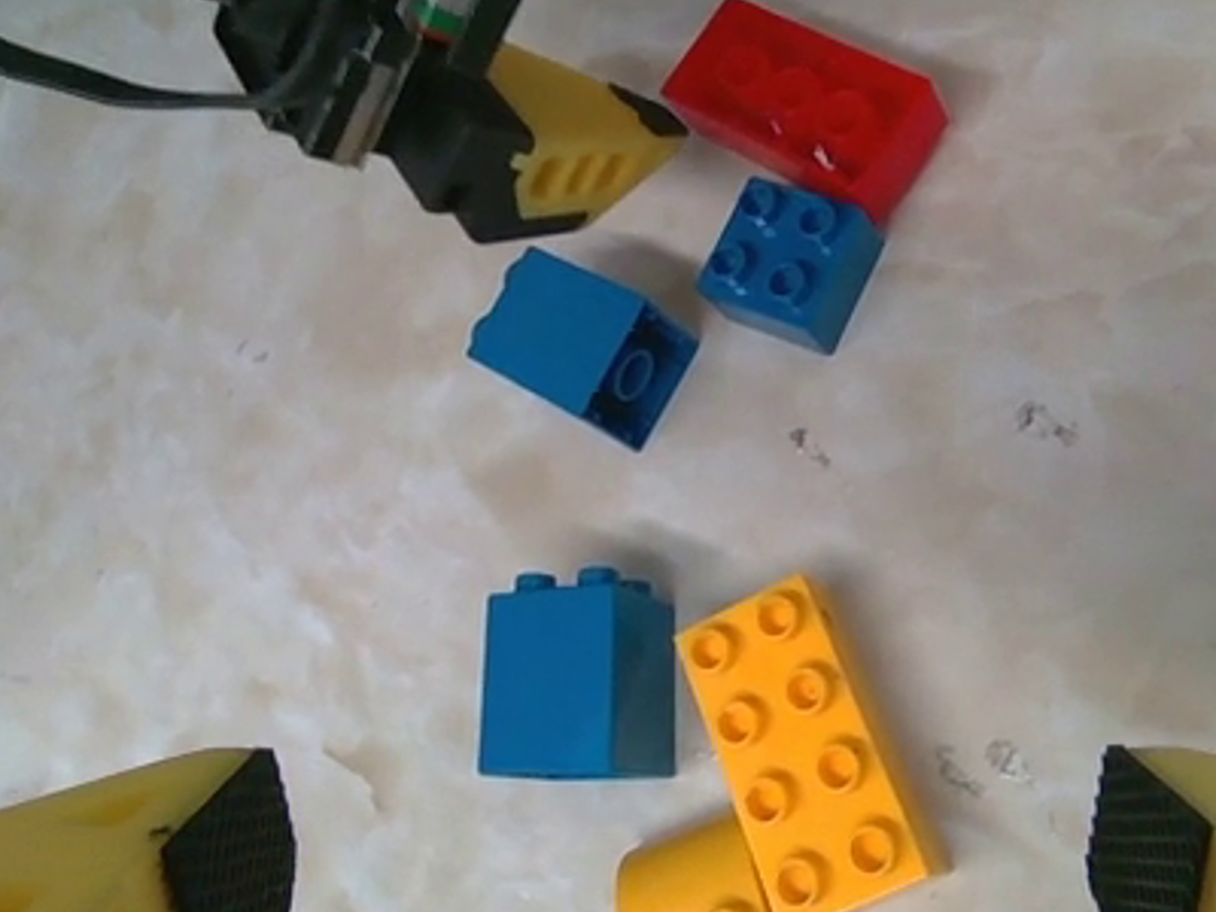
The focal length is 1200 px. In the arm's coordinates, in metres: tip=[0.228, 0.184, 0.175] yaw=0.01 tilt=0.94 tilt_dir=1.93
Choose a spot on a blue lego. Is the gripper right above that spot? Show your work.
Blue lego: pixel (579, 676)
Spot straight below the gripper: (1047, 843)
Error right in the image ≈ -0.087 m
Error up in the image ≈ 0.034 m
Image right, in the arm's axes = (cos(yaw), sin(yaw)) = (cos(0.01), sin(0.01)) = (1.000, 0.010)
Image up, in the arm's axes = (-sin(yaw), cos(yaw)) = (-0.010, 1.000)
Move = error right × image right + error up × image up = -0.087 × (1.000, 0.010) + 0.034 × (-0.010, 1.000) = (-0.087, 0.033) m
Target = tip + move = (0.228, 0.184) + (-0.087, 0.033) = (0.141, 0.217) m
Distance to move = √((-0.087)² + 0.033²) = 0.093 m
Lined up (within 0.02 m)? 0.093 ≥ 0.02, so no
